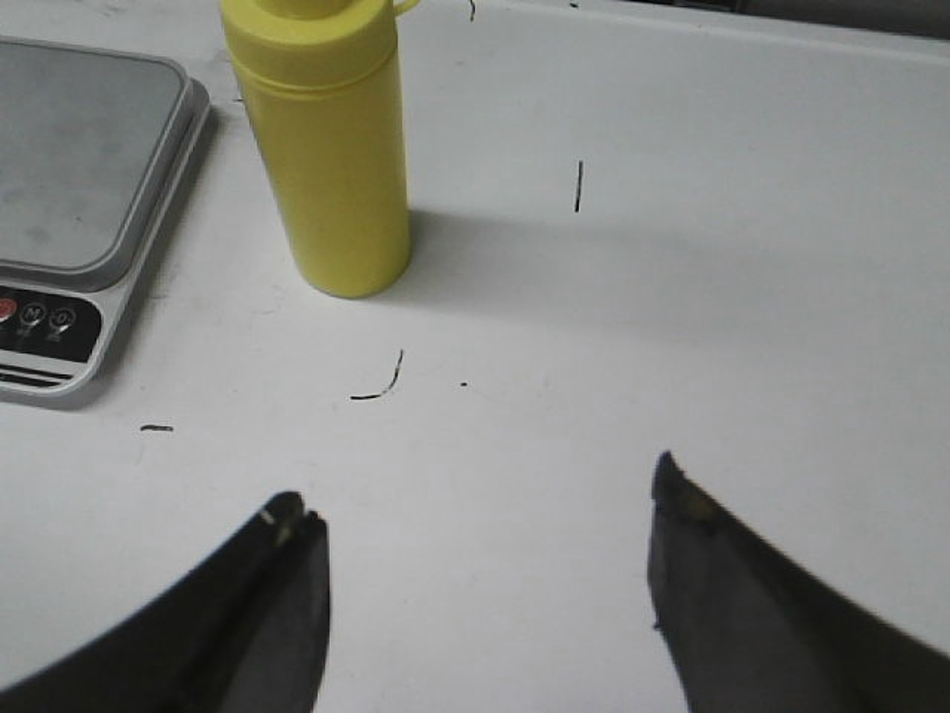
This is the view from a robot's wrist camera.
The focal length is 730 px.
Swinging the camera right or left: which one points it more away from the scale at (100, 127)? Answer: right
Of the two sideways gaps around the yellow squeeze bottle at (315, 60), is the gap to the left border the larger one? Answer: no
